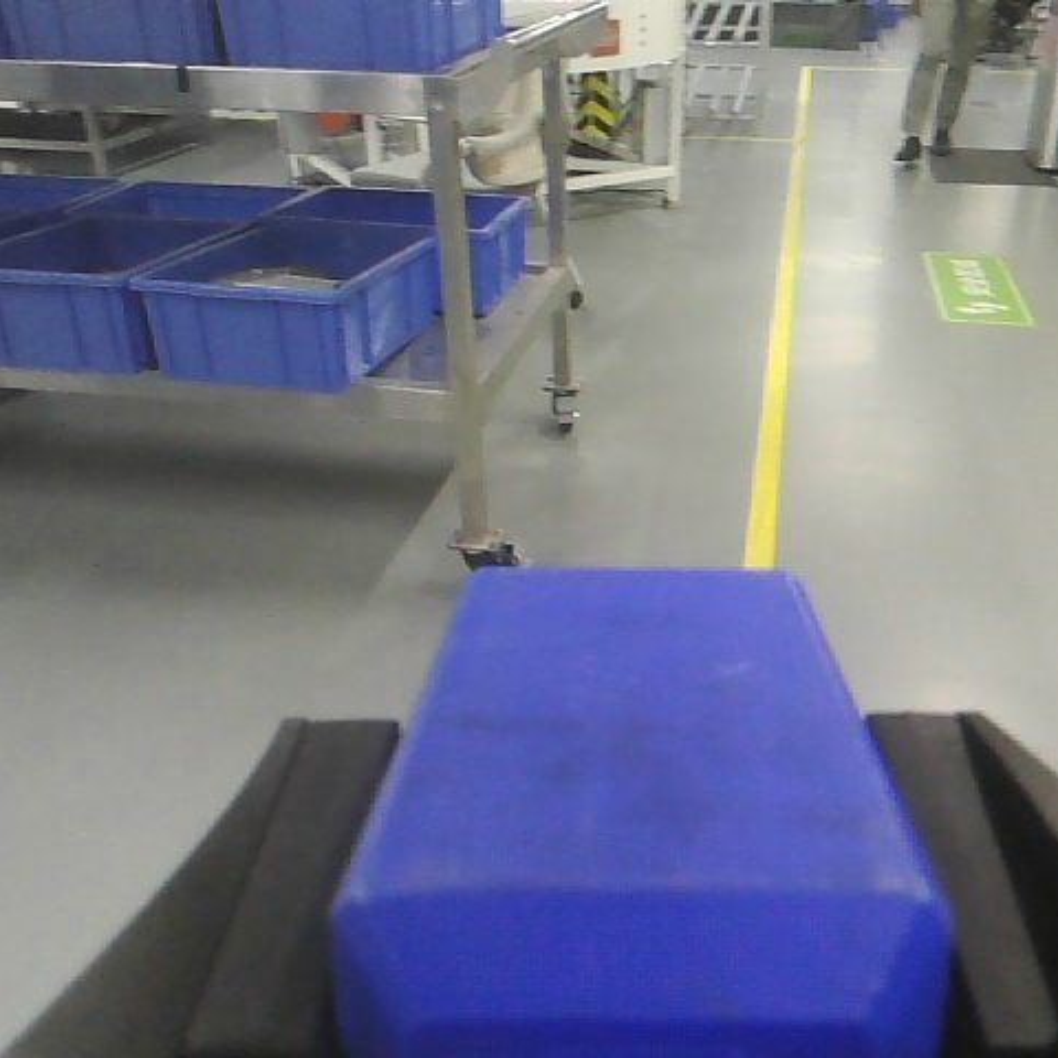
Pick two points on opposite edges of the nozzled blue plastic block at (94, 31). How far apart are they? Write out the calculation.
Physical size ≈ 33.0 cm
Opposite edges: (9, 31), (217, 31)
Apparent size = 217 − 9 = 208 px
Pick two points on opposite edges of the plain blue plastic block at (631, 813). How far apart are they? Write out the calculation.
Physical size ≈ 4.0 cm
Opposite edges: (373, 813), (904, 813)
Apparent size = 904 − 373 = 531 px
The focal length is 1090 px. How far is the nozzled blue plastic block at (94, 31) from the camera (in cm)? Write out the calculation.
Distance = focal length × physical size / apparent size = 1090 × 33.0 / 208 = 172.9 cm
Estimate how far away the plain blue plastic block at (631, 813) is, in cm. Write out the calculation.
Distance = focal length × physical size / apparent size = 1090 × 4.0 / 531 = 8.2 cm
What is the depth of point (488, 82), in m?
1.61
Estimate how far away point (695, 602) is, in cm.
11.1
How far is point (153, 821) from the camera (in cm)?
145.6
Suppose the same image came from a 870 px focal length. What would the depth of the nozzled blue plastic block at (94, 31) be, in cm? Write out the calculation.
Distance = focal length × physical size / apparent size = 870 × 33.0 / 208 = 138.0 cm
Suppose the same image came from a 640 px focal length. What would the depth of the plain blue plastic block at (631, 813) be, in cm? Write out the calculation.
Distance = focal length × physical size / apparent size = 640 × 4.0 / 531 = 4.8 cm
